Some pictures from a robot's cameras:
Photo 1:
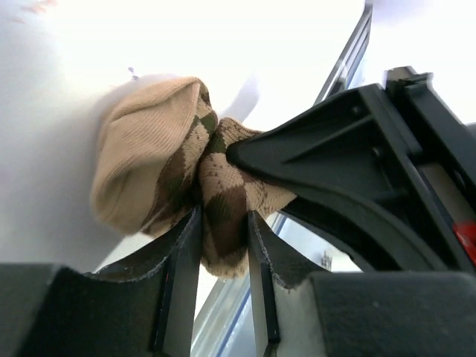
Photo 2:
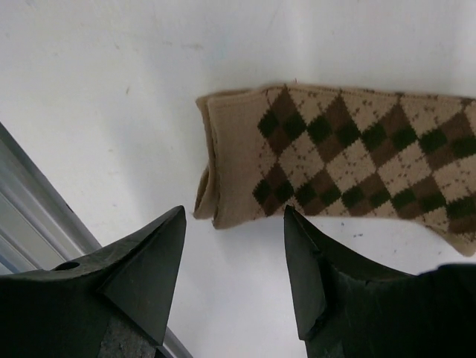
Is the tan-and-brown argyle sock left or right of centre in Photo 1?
Left
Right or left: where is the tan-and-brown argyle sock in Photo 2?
Right
